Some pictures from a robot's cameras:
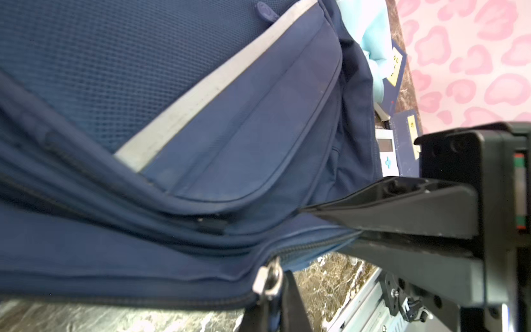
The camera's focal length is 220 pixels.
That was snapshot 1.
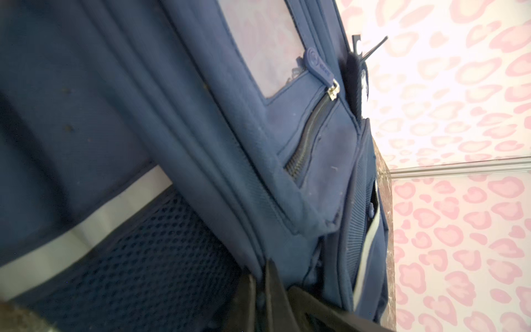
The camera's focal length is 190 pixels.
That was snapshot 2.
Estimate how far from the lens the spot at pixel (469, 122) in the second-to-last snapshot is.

Around 21 in.

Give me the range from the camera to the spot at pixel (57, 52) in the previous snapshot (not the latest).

Around 3 in.

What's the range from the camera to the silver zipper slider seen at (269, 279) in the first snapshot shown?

Around 3 in.

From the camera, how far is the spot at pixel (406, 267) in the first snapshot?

Around 4 in.

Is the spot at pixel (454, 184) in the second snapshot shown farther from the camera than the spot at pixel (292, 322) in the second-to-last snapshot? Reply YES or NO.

YES.

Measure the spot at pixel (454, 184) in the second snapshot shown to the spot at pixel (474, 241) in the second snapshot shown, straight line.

Around 7 in.

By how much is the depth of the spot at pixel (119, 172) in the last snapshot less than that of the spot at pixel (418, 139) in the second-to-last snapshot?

3 in.

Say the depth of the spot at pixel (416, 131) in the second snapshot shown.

Around 24 in.

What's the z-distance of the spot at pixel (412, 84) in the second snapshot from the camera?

Around 19 in.

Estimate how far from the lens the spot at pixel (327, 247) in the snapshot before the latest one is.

Around 4 in.

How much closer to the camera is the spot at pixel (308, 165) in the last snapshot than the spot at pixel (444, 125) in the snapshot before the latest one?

19 in.

